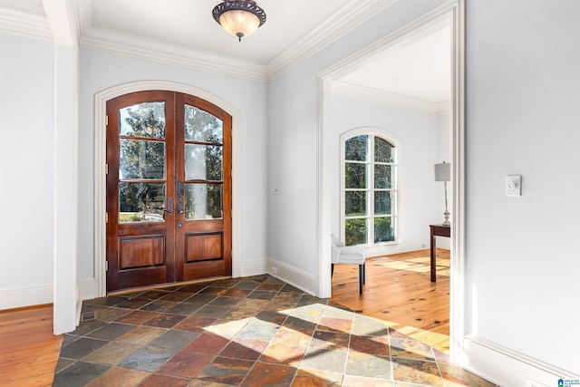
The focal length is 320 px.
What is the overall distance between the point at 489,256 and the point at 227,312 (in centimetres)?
250

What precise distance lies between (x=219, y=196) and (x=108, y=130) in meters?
1.64

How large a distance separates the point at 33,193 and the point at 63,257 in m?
1.22

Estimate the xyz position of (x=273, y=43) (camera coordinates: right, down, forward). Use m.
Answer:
(-0.21, -1.91, 4.12)

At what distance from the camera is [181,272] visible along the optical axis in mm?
4422

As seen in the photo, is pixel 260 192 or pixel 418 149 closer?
pixel 260 192

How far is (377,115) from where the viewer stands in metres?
6.34

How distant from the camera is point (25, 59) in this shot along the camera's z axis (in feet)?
11.6

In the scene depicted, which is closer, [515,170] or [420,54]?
[515,170]

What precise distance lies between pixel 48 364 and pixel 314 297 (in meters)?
2.55

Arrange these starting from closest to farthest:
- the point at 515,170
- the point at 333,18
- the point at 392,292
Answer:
the point at 515,170 < the point at 333,18 < the point at 392,292

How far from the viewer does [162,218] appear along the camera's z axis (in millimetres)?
4289

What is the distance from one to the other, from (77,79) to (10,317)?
2527 mm

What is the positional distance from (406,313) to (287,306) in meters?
1.27

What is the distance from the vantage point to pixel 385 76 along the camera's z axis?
5.29 m

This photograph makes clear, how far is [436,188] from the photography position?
7.13 m

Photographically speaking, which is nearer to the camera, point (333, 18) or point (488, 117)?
point (488, 117)

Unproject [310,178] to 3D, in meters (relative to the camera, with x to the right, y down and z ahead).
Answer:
(0.26, -0.19, 4.05)

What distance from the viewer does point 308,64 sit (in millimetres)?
4098

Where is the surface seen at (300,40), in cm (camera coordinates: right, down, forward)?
(13, -189, 398)

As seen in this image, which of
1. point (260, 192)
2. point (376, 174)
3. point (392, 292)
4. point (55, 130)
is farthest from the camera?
point (376, 174)

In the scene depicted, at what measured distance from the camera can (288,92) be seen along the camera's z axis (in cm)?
451

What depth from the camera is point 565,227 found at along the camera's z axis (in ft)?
5.96
